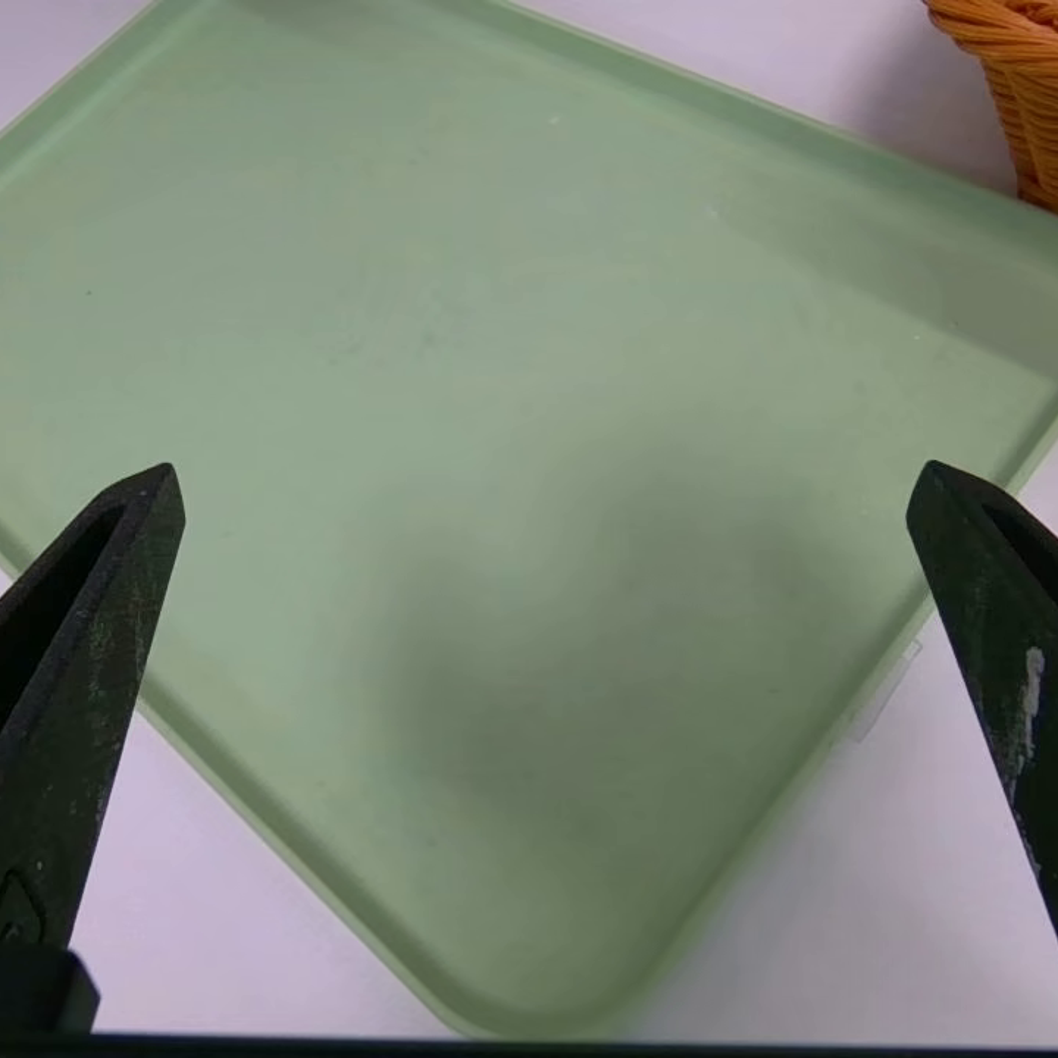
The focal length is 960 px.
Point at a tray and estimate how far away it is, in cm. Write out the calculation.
Pixel: (547, 335)
Edges: (154, 722), (769, 107)
Apparent size = √((769 - 154)² + (722 - 107)²) = 870 px
Actual size ≈ 27.3 cm
Depth = focal length × actual size / apparent size = 960 × 27.3 / 870 = 30.1 cm
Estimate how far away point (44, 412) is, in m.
0.326
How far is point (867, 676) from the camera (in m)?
0.232
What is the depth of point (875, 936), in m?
0.210
